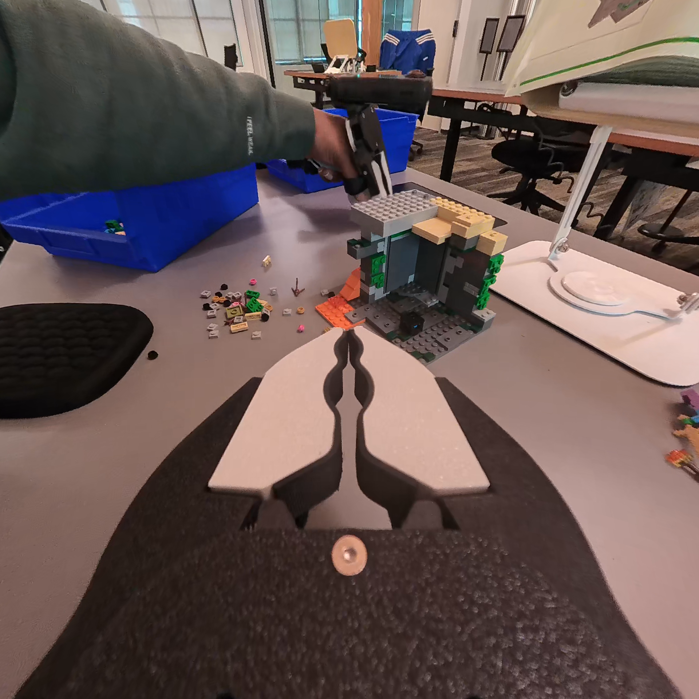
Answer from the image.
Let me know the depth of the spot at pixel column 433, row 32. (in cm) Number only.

411.9

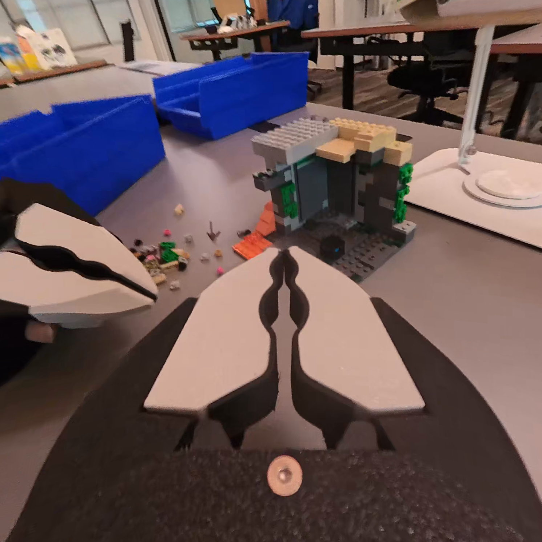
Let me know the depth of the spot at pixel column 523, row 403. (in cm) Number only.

15.8

